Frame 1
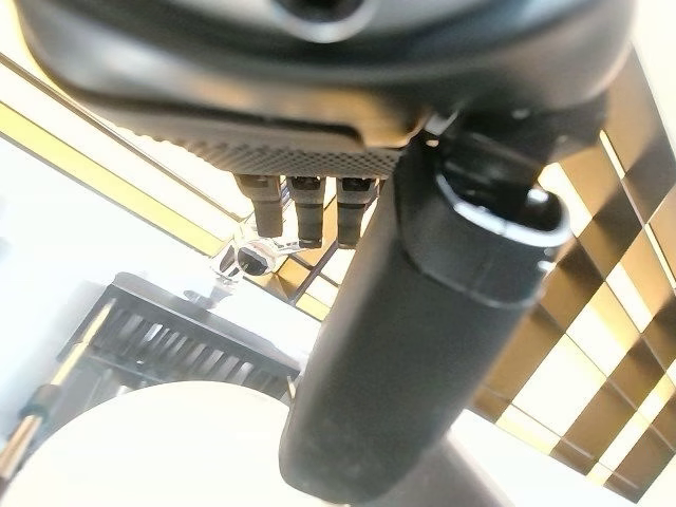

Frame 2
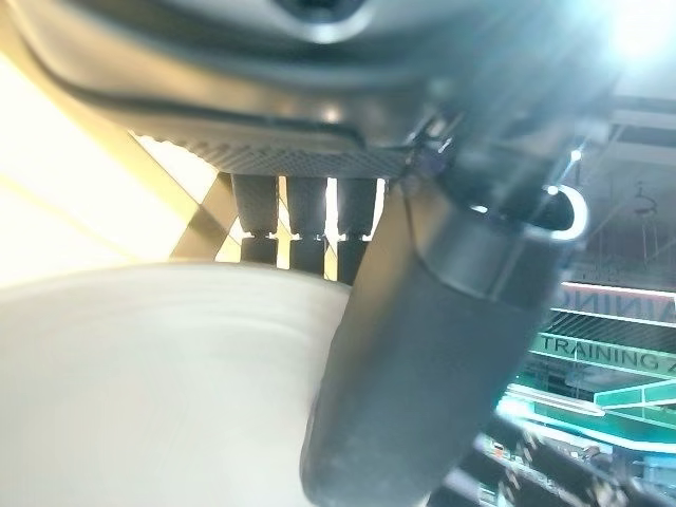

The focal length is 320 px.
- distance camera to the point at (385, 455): 3.1 inches
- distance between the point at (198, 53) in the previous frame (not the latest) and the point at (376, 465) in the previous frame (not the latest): 3.2 inches
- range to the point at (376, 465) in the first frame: 2.8 inches
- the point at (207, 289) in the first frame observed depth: 14.5 inches
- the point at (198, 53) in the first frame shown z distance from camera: 1.6 inches
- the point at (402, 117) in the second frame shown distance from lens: 2.1 inches
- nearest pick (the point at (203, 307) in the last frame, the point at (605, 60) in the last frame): the point at (605, 60) in the last frame
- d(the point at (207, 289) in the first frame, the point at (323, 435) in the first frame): 13.3 inches
